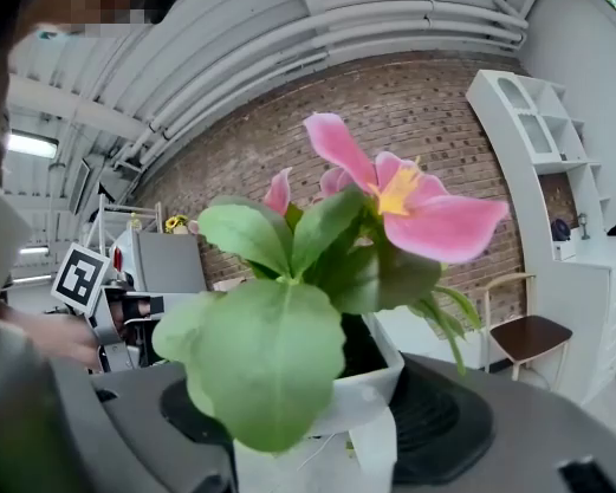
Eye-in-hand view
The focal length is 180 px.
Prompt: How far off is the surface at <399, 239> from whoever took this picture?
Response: The camera is 6.2 centimeters from the surface at <399, 239>.

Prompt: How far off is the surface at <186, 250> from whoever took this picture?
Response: The camera is 126.6 centimeters from the surface at <186, 250>.

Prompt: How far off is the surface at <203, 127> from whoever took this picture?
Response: The camera is 151.6 centimeters from the surface at <203, 127>.

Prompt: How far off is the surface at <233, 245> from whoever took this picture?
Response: The camera is 7.4 centimeters from the surface at <233, 245>.

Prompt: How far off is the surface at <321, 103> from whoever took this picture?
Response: The camera is 115.9 centimeters from the surface at <321, 103>.

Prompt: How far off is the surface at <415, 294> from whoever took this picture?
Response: The camera is 6.6 centimeters from the surface at <415, 294>.

